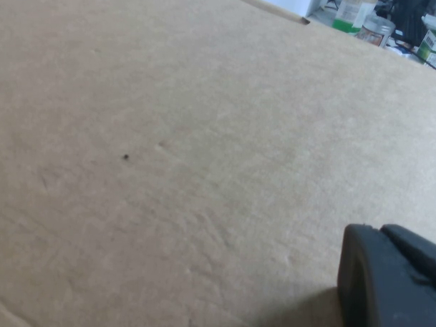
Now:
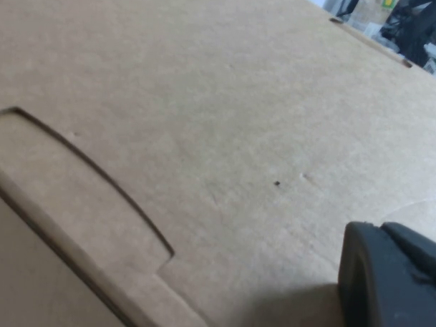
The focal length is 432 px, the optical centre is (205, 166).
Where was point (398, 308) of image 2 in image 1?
on the gripper
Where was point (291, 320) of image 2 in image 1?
out of view
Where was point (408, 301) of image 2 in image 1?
on the gripper
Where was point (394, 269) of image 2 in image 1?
on the gripper
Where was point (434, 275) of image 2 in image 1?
on the gripper
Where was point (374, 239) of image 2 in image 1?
on the gripper
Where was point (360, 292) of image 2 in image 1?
on the gripper
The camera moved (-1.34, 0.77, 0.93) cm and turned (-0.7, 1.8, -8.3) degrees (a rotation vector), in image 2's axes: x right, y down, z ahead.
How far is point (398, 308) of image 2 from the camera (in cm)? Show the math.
Match in image 1: it moves with the camera, so can't triangulate
Estimated depth ≈ 7.6 cm
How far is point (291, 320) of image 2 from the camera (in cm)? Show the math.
Match in image 1: out of view, so can't triangulate
Estimated depth ≈ 10.3 cm
